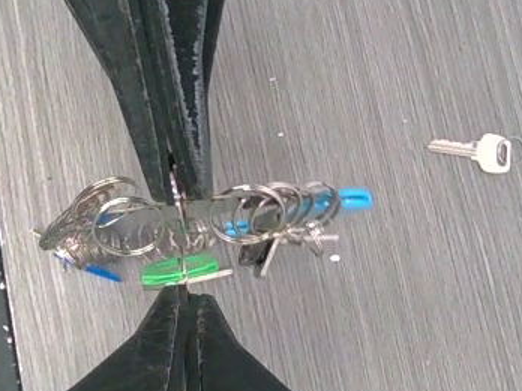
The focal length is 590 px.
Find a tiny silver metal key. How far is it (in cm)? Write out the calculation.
Position in the image: (489, 152)
Edges: (440, 153), (510, 153)
Span in pixels = 510 - 440 = 70 px
Actual span ≈ 4.5 cm
Distance from the camera = focal length × actual span / span in pixels = 590 × 4.5 / 70 = 37.9 cm
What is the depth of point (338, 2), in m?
0.363
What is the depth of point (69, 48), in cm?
34.8
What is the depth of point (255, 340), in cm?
33.7
